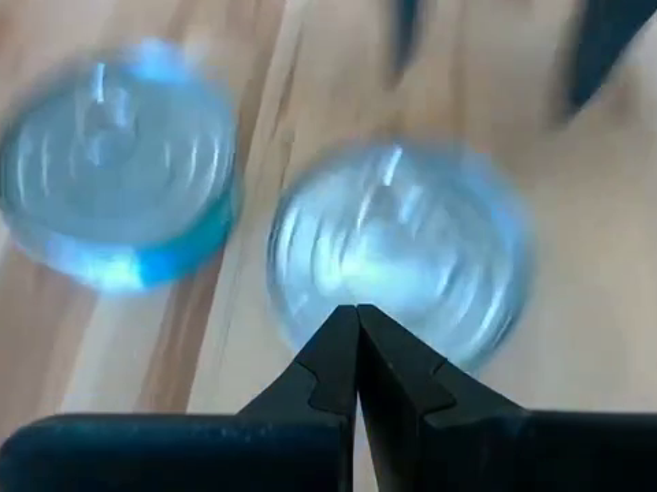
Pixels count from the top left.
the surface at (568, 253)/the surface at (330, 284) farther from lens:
surface at (568, 253)
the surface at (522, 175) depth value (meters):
0.198
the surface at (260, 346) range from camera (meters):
0.164
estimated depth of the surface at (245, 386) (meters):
0.158
